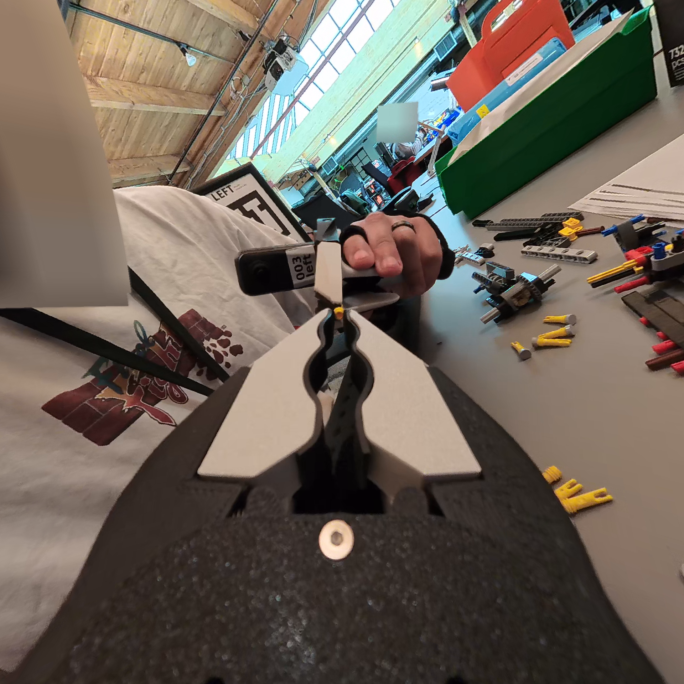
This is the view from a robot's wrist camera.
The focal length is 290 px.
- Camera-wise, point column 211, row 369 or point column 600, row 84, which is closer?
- point column 211, row 369
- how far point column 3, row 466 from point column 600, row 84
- roughly 74.1cm
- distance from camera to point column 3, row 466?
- roughly 18.5cm
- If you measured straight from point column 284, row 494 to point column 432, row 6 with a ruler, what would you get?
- roughly 732.1cm
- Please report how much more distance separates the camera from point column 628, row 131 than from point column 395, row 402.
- roughly 28.9cm
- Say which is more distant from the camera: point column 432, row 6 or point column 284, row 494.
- point column 432, row 6
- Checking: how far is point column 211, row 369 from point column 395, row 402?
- roughly 25.8cm
